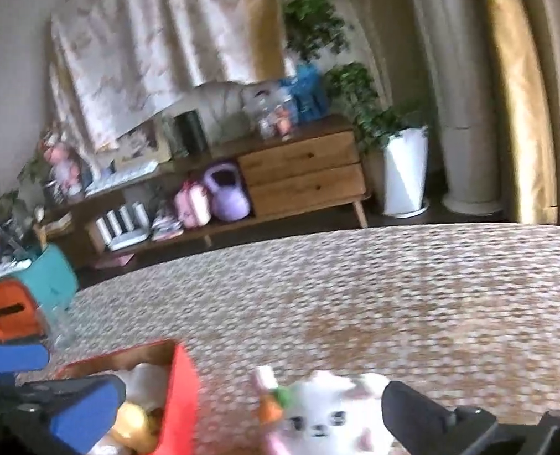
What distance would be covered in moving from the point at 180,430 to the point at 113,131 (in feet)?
6.067

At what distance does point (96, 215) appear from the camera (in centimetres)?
200.7

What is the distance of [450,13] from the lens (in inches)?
53.59

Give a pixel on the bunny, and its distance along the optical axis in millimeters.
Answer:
[330, 426], 283 millimeters

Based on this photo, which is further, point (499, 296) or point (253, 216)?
point (253, 216)

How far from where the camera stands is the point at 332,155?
1.712 m

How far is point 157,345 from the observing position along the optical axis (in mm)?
467

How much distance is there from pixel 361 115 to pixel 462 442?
1731 millimetres

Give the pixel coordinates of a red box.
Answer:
(155, 420)

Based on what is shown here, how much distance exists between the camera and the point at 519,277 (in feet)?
1.643

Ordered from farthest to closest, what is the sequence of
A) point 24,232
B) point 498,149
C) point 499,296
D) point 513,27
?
point 24,232
point 498,149
point 513,27
point 499,296

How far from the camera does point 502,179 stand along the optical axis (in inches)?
61.24

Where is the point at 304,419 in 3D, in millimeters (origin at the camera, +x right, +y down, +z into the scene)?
(20, 145, 290)

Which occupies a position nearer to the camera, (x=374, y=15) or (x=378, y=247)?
(x=378, y=247)

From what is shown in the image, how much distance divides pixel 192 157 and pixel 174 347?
1.573 m

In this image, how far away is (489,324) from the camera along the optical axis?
0.440m

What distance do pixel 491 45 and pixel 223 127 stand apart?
4.275 feet

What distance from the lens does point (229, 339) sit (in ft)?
1.794

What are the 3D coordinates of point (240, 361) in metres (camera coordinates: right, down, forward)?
(-0.048, 0.167, 0.496)
